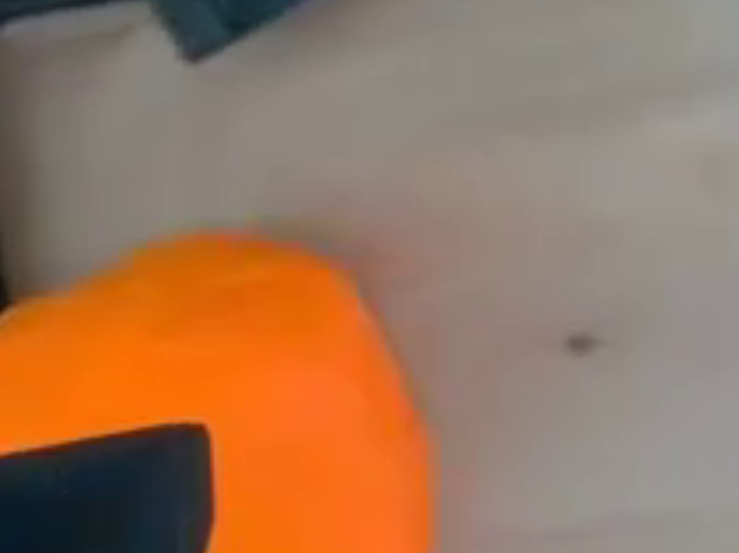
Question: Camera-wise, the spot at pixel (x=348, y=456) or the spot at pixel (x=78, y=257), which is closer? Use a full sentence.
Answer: Comparing how far the spot at pixel (x=348, y=456) and the spot at pixel (x=78, y=257) are from the camera, the nearer is the spot at pixel (x=348, y=456).

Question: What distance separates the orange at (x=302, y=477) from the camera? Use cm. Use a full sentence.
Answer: Looking through the camera, the orange at (x=302, y=477) is about 14.9 cm away.

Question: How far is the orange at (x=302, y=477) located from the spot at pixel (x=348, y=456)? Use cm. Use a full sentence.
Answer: A straight line from the orange at (x=302, y=477) to the spot at pixel (x=348, y=456) would be 0.7 cm long.

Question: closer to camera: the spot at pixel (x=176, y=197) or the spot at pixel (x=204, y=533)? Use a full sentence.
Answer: In this photo, of the spot at pixel (x=176, y=197) and the spot at pixel (x=204, y=533), the one closer to the camera is the spot at pixel (x=204, y=533).

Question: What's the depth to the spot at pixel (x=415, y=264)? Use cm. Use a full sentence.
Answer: The distance from the camera to the spot at pixel (x=415, y=264) is 19.5 cm.

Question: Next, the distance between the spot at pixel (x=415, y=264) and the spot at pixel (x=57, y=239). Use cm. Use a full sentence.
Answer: The spot at pixel (x=57, y=239) lies at a distance from the spot at pixel (x=415, y=264) of about 6.3 cm.

